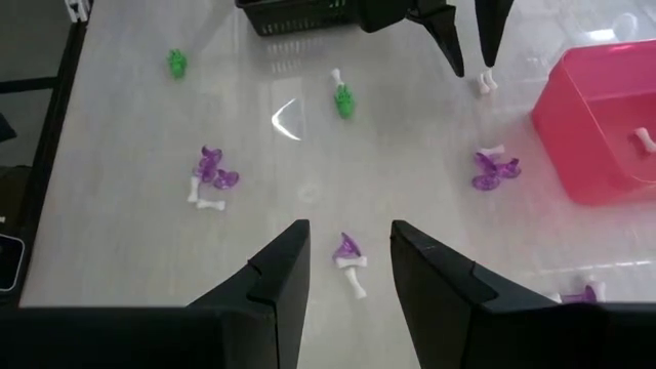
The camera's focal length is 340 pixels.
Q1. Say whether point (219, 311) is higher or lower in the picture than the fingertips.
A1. lower

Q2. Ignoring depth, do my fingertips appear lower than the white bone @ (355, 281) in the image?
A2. no

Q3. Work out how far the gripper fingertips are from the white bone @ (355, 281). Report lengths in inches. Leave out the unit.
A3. 6.6

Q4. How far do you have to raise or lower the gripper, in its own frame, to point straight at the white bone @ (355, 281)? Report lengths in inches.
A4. down 4.3

